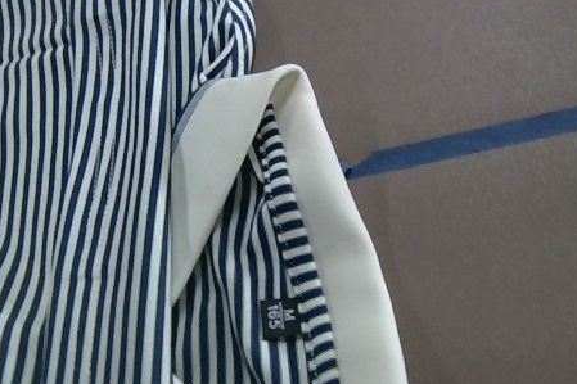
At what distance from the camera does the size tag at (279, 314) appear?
About 19.1 cm.
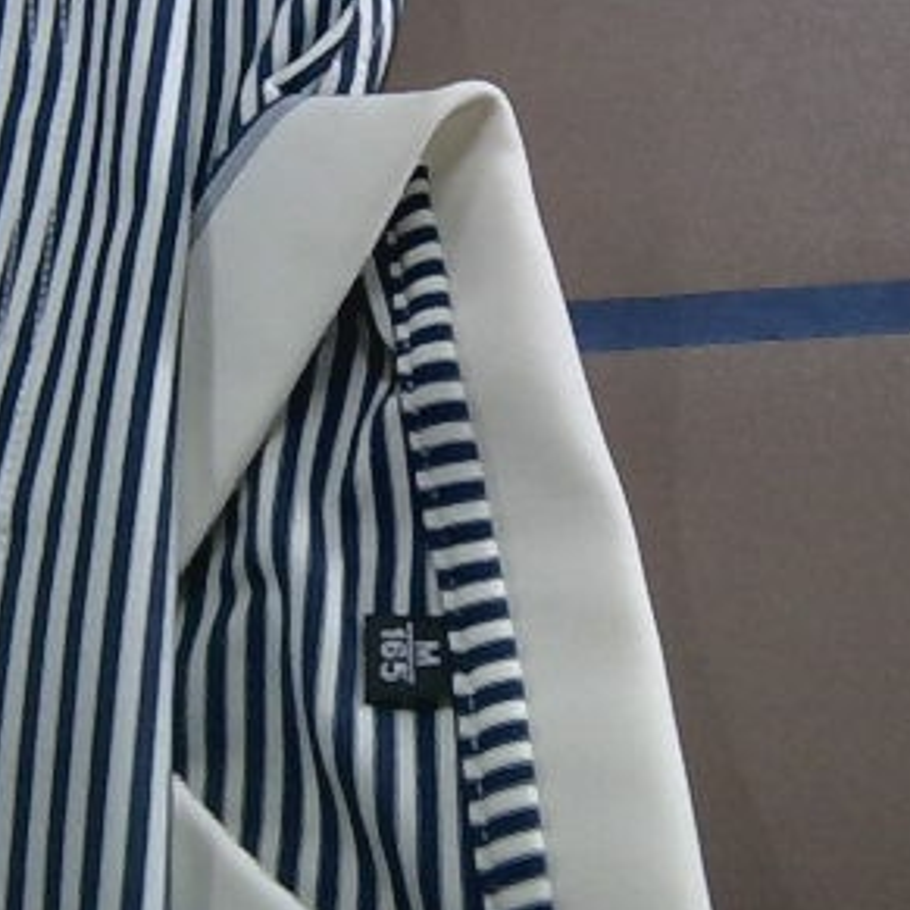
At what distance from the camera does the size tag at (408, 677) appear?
About 22.1 cm.
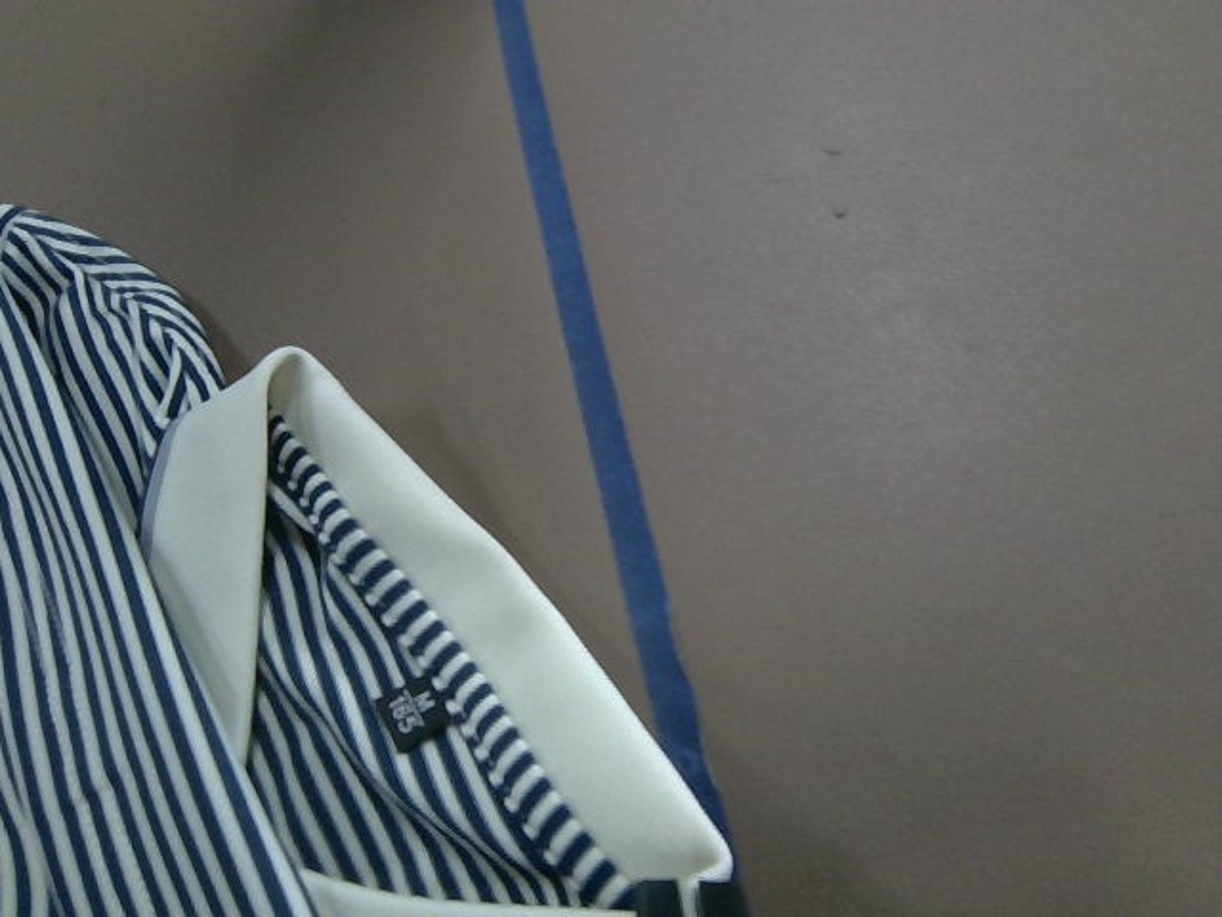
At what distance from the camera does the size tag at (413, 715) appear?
About 18.5 cm.
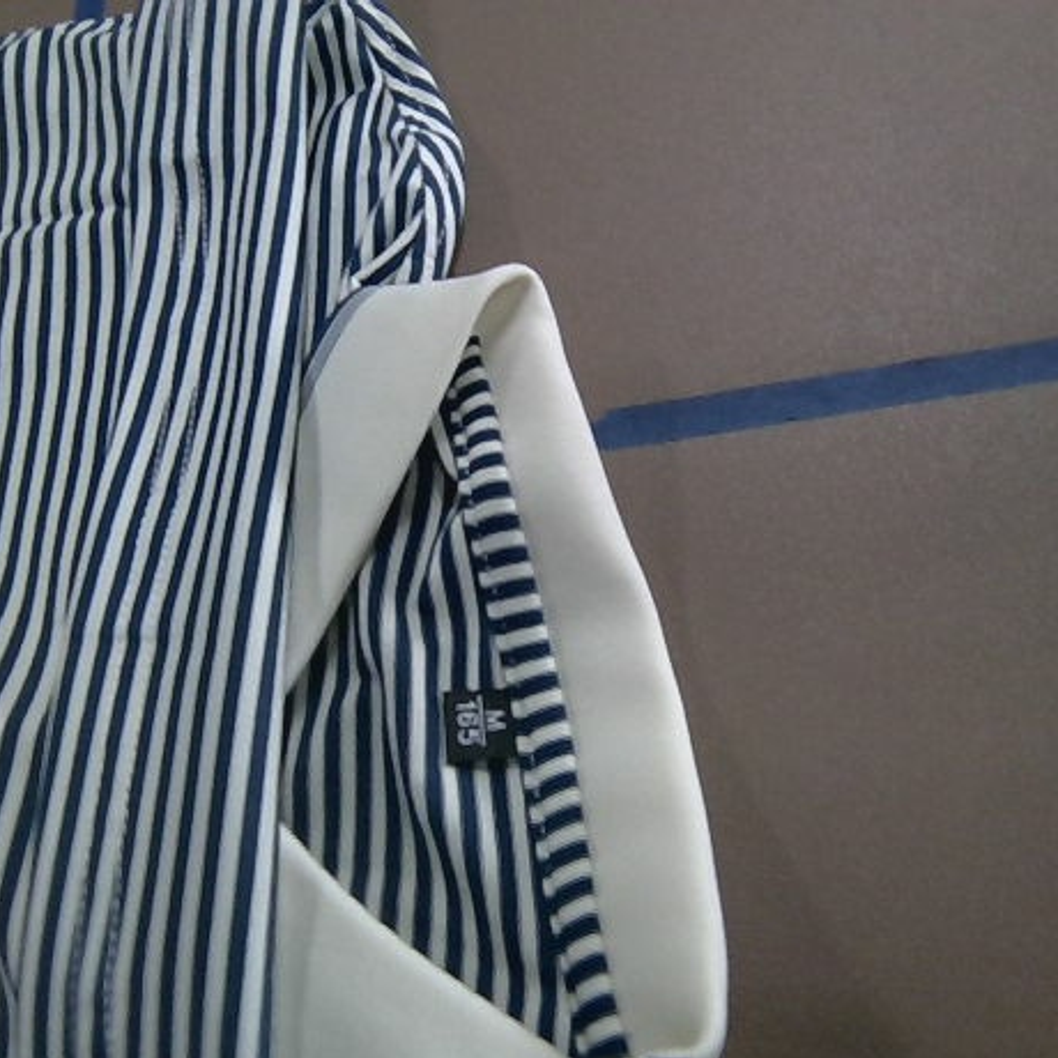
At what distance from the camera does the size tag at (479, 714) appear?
About 20.2 cm.
